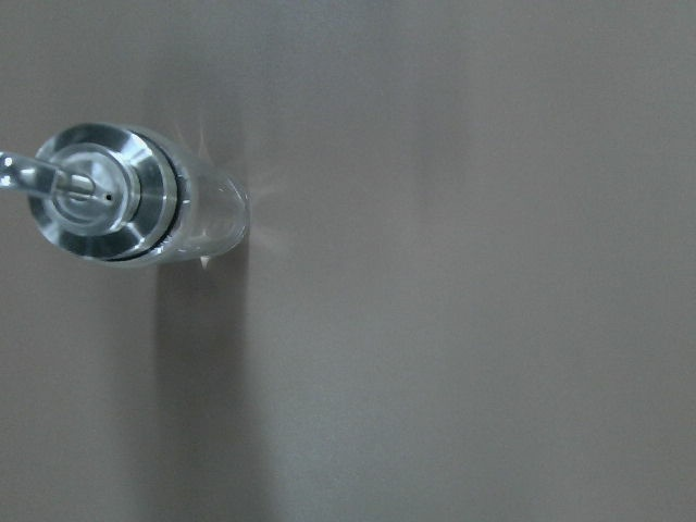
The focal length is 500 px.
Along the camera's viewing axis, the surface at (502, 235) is 36.6 cm out.
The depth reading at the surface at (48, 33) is 33.8 cm.
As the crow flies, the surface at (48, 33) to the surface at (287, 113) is 16.8 cm.
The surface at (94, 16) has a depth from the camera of 33.9 cm.
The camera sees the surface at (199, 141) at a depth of 34.9 cm.
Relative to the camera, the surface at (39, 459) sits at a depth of 35.5 cm.
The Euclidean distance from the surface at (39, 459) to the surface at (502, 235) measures 36.8 cm.
